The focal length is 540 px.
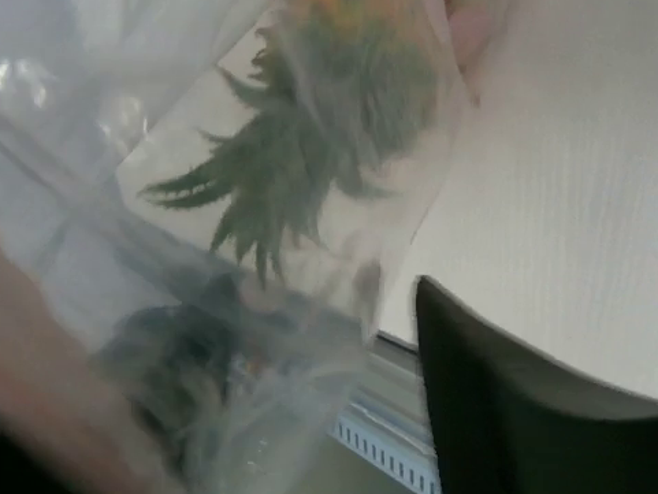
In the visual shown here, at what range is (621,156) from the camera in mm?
268

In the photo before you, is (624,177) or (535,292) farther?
(535,292)

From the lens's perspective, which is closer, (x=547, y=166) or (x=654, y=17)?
(x=654, y=17)

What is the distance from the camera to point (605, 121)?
26.7 centimetres

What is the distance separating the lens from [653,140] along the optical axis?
25.5 cm

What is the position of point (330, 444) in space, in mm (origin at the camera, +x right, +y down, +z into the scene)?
(2, 208, 570)

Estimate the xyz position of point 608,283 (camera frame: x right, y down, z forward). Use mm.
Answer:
(157, 20, 296)

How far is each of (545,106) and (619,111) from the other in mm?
38

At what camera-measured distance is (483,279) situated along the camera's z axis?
0.357 metres

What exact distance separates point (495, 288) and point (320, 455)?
33.8cm

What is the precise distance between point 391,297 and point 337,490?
289 mm

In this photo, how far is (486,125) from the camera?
316 millimetres

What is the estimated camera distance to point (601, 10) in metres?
0.250

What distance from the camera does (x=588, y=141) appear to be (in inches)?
10.88

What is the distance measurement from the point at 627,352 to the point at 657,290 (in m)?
0.044

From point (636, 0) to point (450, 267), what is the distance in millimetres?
192

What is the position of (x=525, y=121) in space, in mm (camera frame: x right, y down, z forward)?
(112, -73, 297)

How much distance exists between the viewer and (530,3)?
273mm

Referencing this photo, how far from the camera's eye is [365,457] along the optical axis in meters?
0.528

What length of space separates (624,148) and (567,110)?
0.036 metres

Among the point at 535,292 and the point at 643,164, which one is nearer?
the point at 643,164
